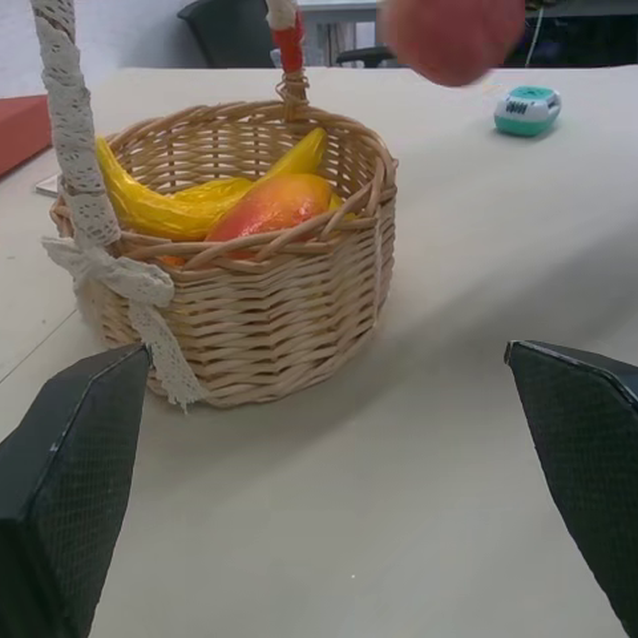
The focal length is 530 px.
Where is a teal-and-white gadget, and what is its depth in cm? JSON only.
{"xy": [527, 109], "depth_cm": 48.8}
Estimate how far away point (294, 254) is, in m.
0.224
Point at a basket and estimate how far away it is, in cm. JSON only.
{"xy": [245, 266], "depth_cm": 21.7}
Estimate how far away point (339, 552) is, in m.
0.215
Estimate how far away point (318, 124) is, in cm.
34.6
